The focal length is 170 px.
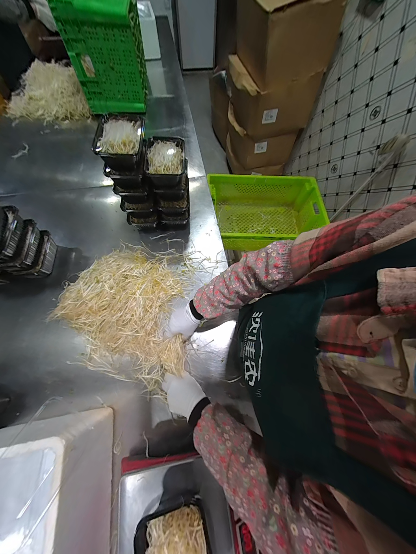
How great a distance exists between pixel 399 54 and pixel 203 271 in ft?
4.979

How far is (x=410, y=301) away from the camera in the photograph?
5.81 inches

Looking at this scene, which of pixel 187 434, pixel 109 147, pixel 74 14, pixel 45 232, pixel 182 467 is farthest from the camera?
pixel 74 14

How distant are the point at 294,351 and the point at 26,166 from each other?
143.6cm

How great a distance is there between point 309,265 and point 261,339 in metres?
0.156

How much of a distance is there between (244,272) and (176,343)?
0.281 m

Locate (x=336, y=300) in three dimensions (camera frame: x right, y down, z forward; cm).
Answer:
(16.9, 3.1, 23.0)

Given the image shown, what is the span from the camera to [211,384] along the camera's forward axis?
53.3 cm

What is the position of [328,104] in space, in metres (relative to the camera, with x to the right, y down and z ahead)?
(0.883, -1.262, 1.275)

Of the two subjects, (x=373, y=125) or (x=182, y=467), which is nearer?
(x=182, y=467)

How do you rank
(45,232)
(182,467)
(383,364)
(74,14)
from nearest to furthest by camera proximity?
(383,364) < (182,467) < (45,232) < (74,14)

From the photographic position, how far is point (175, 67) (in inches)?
50.34

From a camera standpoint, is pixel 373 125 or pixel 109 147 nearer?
pixel 109 147

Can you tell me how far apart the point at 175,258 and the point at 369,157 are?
1.366 meters

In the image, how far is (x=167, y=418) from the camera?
49.4 centimetres

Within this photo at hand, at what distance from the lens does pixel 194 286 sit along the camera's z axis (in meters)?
0.649

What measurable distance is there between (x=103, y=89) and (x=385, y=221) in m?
1.435

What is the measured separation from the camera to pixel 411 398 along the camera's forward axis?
0.158 meters

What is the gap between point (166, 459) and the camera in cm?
39.7

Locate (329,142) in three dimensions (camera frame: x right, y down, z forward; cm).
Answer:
(93.1, -102.5, 133.3)

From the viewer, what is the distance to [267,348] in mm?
308

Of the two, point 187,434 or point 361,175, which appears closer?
point 187,434

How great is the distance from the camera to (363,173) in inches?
44.50
